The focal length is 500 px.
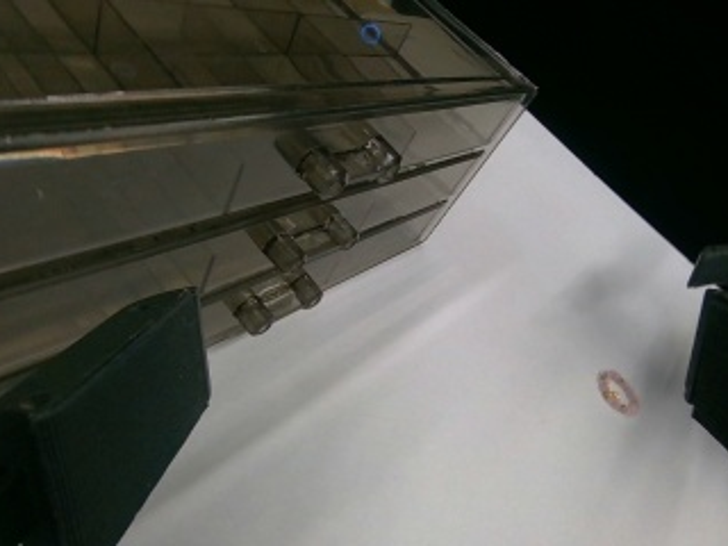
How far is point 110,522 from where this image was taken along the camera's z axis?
66mm

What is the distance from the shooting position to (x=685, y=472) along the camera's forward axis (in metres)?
0.261

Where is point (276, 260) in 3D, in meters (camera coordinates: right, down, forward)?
(-0.028, -0.004, 0.162)

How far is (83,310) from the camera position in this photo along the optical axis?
0.110 metres

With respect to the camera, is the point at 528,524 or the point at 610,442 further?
the point at 610,442

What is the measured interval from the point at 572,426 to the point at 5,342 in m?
0.236

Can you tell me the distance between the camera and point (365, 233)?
0.682 feet

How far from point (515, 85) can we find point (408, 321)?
11.8cm

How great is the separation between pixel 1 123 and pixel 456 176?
185 millimetres

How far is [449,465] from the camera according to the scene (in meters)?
0.200

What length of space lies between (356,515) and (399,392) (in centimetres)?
5.5

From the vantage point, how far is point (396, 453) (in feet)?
0.636

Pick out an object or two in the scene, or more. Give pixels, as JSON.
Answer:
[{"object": "bracelet", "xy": [617, 394]}]

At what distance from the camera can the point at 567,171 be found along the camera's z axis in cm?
45.2

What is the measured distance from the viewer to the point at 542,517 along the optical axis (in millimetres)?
204

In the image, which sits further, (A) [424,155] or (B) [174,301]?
(A) [424,155]

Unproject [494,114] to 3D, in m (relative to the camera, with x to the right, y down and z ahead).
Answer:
(0.055, -0.066, 0.203)

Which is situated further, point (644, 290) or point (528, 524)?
point (644, 290)
